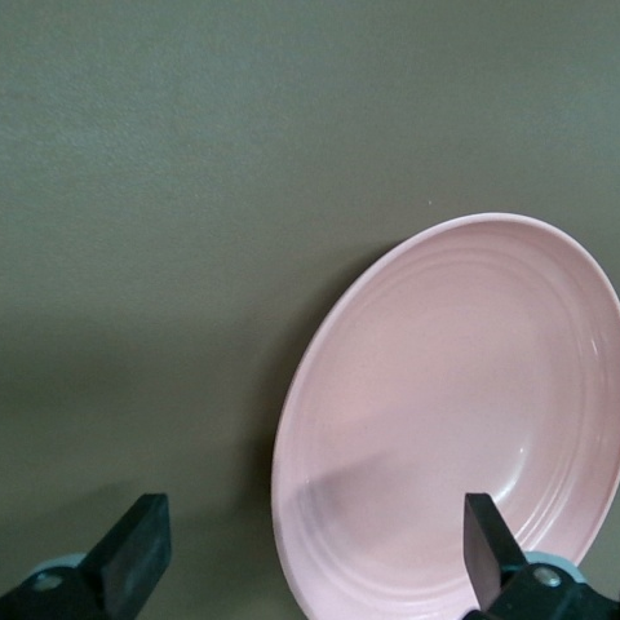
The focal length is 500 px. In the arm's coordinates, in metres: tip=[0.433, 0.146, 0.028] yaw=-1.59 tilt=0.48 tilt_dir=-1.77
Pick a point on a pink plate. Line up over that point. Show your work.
Pink plate: at (469, 367)
Where the gripper would land: (292, 475)
Offset right in the image ≈ 0.096 m
Offset up in the image ≈ 0.024 m
Image right, in the arm's axes = (cos(yaw), sin(yaw)) = (cos(-1.59), sin(-1.59)) = (-0.019, -1.000)
Image up, in the arm's axes = (-sin(yaw), cos(yaw)) = (1.000, -0.019)
Move = offset right × image right + offset up × image up = 0.096 × (-0.019, -1.000) + 0.024 × (1.000, -0.019) = (0.022, -0.096) m
Goal = tip + move = (0.433, 0.146) + (0.022, -0.096) = (0.455, 0.050) m
Distance to move = √(0.022² + (-0.096)²) = 0.098 m
Lined up already (within 0.02 m)? 0.098 ≥ 0.02, so no
